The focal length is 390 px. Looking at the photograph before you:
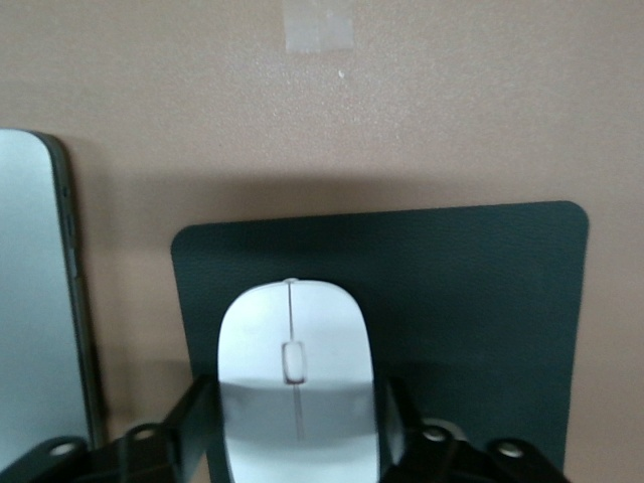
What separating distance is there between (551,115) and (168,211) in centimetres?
14.6

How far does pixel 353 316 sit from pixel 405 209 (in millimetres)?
45

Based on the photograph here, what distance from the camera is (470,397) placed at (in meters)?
0.165

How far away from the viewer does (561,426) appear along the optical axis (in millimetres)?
170

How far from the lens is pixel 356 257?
15.0cm

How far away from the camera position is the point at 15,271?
143mm

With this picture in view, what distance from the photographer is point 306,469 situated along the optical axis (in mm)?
151

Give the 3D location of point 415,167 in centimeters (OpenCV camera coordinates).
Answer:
(3.3, -2.9, 14.4)

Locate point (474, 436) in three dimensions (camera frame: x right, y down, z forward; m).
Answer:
(0.066, 0.084, 0.170)

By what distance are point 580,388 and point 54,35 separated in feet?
0.803

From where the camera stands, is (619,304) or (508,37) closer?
(508,37)

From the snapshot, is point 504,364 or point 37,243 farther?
point 504,364

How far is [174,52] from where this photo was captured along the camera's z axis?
134 mm

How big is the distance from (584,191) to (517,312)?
0.173ft

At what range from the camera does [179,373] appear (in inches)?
6.42

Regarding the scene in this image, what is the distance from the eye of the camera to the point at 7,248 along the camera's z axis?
0.141m

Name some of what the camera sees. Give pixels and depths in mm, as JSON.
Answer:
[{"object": "white mouse", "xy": [297, 332], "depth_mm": 146}, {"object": "tape scrap", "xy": [317, 25], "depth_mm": 132}]
